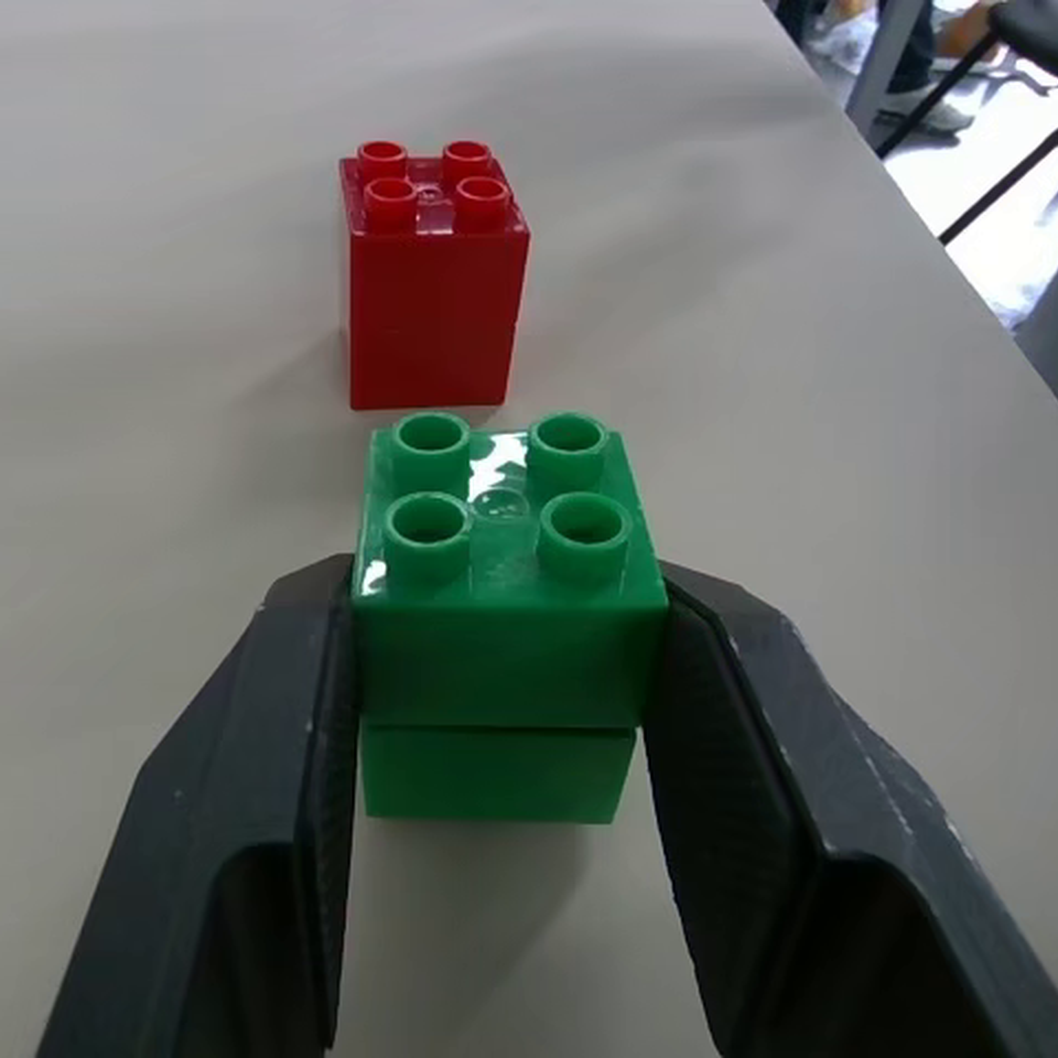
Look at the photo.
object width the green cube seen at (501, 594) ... 3 cm
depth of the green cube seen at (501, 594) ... 9 cm
